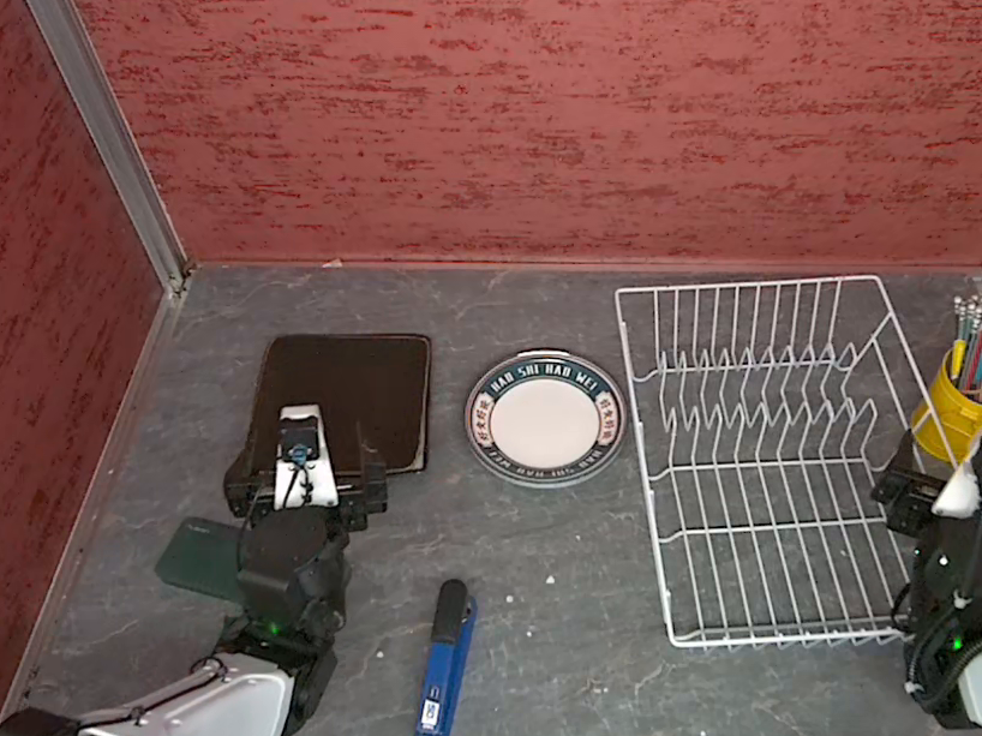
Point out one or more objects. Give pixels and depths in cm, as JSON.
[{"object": "green sponge", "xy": [235, 562], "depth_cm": 63.5}, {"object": "blue black stapler", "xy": [455, 611], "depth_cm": 87.1}, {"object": "white wire dish rack", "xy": [773, 456], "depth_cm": 102.0}]
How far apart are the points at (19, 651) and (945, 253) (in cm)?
129.2
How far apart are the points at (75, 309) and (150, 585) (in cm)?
34.4
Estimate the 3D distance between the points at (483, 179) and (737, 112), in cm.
34.0
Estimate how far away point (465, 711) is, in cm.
85.3
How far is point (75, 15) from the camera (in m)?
0.981
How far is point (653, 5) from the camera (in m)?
0.967
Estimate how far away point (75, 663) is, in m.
0.893
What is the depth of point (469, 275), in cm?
125.2
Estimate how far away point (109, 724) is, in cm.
47.9
